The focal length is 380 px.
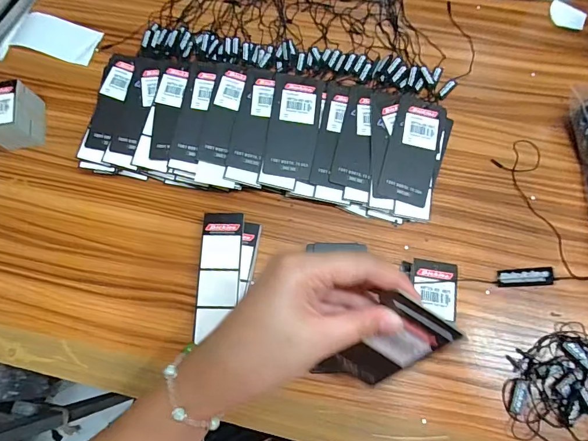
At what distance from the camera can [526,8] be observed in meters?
0.450

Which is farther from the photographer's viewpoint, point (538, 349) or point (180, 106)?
point (180, 106)

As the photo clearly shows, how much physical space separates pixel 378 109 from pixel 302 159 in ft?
0.304

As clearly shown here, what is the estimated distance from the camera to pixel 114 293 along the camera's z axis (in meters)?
0.354

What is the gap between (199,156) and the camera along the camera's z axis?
36.8 centimetres

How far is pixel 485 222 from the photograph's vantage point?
0.373 meters

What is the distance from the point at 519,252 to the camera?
364 millimetres

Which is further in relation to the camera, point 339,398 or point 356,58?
point 356,58

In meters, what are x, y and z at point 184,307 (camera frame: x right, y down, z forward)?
(-0.101, 0.080, 0.349)

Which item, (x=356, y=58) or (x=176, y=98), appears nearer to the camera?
(x=176, y=98)

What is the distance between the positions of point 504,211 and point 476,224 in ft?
0.103

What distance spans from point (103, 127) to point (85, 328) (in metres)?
0.193

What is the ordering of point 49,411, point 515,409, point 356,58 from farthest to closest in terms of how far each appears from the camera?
point 49,411 > point 356,58 > point 515,409

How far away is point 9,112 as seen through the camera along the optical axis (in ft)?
1.181

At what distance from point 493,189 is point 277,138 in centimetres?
21.8

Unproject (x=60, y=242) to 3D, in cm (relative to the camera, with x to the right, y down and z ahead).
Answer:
(-22.7, 2.2, 36.8)

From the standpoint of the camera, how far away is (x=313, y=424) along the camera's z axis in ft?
1.047

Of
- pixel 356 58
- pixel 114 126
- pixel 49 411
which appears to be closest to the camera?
pixel 114 126

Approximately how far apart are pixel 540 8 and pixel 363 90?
248 mm

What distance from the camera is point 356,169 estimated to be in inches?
14.71

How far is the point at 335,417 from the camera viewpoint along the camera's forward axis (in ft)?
1.053

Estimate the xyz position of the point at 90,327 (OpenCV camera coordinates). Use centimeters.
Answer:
(-18.5, 9.7, 34.4)

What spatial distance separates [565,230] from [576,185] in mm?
50
